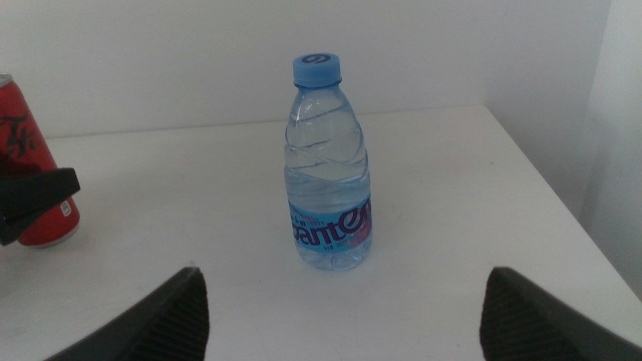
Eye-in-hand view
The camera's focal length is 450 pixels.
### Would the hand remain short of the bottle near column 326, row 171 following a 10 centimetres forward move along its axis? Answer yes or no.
yes

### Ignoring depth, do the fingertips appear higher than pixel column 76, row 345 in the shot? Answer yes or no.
Yes.

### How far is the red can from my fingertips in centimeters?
It measures 37.3 centimetres.

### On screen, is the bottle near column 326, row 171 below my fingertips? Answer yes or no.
No.

